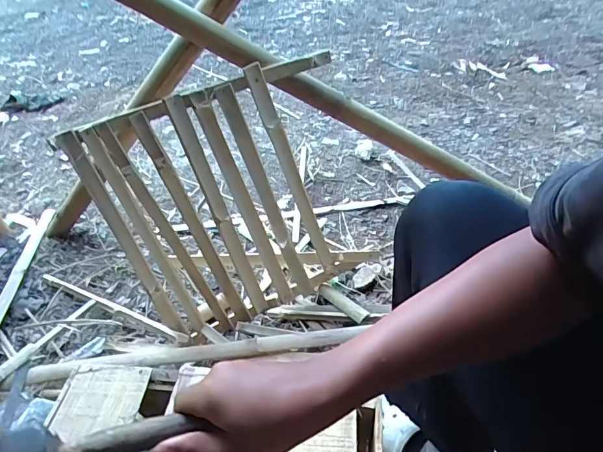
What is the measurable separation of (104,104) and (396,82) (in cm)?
129.2

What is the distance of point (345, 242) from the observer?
45.78 inches

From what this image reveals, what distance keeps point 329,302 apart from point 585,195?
734mm

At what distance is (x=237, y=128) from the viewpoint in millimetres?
757

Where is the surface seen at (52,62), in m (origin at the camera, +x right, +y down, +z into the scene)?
(-1.403, -0.923, 2.398)

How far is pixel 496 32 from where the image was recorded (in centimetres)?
210.1

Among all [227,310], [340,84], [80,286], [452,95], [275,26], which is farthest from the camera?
[275,26]

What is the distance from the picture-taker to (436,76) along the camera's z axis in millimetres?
1875

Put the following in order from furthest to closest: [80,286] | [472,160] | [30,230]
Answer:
[472,160]
[30,230]
[80,286]

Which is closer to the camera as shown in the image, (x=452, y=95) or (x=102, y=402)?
(x=102, y=402)

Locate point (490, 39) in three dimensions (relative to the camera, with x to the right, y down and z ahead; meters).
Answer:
(0.918, -0.905, 2.072)

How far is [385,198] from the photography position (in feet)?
4.202

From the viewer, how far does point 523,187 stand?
1.249 meters

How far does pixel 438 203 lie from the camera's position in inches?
19.41

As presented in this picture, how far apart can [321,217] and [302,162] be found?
0.309 metres

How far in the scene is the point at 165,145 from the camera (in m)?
0.738

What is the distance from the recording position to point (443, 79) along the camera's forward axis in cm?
182.5

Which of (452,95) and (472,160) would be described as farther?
(452,95)

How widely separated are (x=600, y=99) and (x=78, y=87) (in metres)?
2.259

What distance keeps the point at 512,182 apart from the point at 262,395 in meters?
1.182

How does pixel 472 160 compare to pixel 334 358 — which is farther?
pixel 472 160

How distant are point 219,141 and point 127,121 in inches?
6.05

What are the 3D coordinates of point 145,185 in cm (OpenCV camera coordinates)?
(-27.9, -7.3, 76.4)
